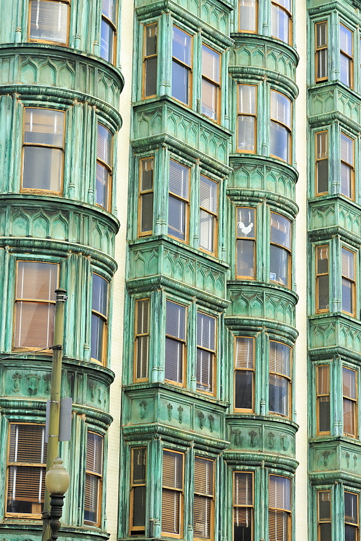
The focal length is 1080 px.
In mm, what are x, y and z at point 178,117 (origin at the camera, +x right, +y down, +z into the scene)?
(-62, -4177, 29647)

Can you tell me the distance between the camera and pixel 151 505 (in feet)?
86.3

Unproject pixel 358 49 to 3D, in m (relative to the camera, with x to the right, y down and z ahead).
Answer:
(6.46, -8.02, 39.29)

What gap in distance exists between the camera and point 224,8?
107ft

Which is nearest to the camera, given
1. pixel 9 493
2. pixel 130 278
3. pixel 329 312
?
pixel 9 493

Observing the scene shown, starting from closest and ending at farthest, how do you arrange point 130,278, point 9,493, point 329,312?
point 9,493 → point 130,278 → point 329,312

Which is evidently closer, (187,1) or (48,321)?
(48,321)

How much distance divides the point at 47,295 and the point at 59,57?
5.87 metres

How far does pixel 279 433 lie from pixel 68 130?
1128 cm

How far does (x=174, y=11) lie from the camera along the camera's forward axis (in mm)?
30218

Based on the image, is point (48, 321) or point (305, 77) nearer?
point (48, 321)

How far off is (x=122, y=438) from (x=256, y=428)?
4982mm

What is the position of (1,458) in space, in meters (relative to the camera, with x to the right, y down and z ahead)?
(-3.81, 3.99, 23.04)

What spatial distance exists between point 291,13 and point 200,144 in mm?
8091

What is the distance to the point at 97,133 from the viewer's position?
26.3m

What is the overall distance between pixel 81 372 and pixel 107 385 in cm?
142

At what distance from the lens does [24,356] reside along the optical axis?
2380 centimetres

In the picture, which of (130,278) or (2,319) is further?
(130,278)

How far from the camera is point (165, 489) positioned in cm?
2692

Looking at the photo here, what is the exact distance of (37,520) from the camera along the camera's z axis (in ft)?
75.0

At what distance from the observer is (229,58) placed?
33.8m

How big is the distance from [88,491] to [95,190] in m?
7.08

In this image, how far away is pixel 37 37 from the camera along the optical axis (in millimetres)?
26238
